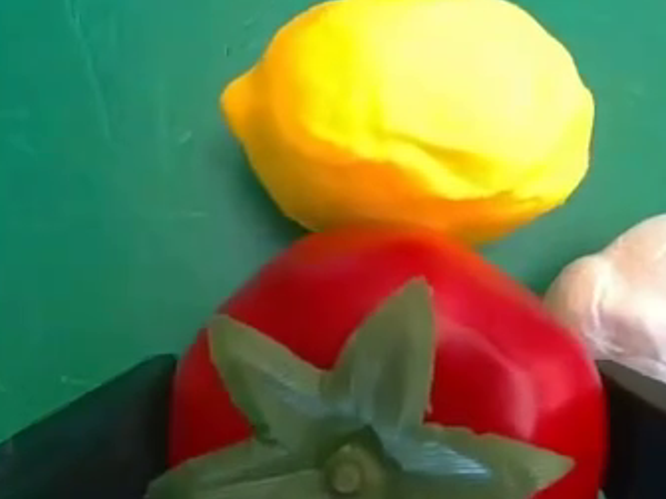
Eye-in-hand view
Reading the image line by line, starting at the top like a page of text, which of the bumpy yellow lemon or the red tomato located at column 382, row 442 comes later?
The red tomato
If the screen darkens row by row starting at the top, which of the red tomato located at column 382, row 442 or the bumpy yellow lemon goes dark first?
The bumpy yellow lemon
